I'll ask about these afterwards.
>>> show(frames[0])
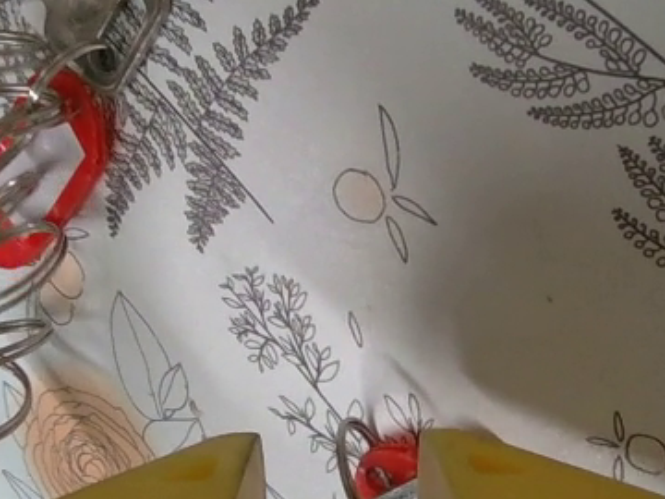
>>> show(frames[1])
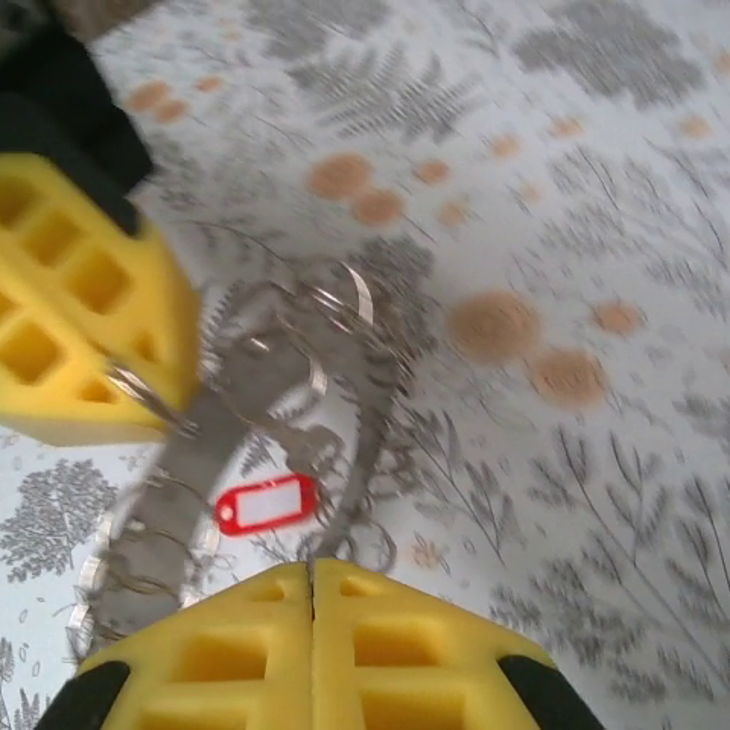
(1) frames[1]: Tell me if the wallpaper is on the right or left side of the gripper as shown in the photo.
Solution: right
